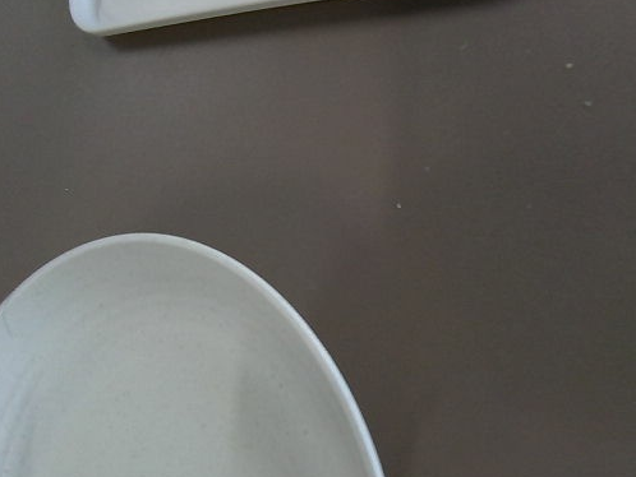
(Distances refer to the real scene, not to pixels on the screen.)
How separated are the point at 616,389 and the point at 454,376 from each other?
59 millimetres

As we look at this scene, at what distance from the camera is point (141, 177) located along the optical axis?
1.125 ft

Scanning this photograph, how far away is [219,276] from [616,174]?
150 mm

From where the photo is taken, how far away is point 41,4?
1.394 feet

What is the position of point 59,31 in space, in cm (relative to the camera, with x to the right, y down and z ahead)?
(-17.5, -14.1, 40.9)

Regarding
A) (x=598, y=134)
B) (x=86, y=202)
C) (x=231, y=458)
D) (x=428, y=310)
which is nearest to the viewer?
(x=231, y=458)

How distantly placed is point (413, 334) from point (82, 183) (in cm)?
23.4

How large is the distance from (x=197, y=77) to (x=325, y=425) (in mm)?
222

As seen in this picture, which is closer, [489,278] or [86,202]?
[489,278]

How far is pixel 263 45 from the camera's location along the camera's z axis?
0.31 meters

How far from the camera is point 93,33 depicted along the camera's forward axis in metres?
0.37

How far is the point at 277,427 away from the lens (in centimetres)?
19.2

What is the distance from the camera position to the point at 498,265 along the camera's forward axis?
0.23 meters

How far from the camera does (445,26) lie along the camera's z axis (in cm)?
26.2

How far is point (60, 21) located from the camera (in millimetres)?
410

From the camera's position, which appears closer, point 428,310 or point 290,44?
point 428,310

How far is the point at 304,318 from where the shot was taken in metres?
0.27

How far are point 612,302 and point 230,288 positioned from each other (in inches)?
5.36

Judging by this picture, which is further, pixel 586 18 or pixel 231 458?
pixel 586 18

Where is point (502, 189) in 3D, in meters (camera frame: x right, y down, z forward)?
(0.075, -0.020, 0.236)

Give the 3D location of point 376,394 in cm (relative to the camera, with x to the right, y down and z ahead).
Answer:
(2.4, 6.6, 24.7)

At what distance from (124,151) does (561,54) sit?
0.24m

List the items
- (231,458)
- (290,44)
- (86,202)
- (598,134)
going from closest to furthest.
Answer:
(231,458)
(598,134)
(290,44)
(86,202)
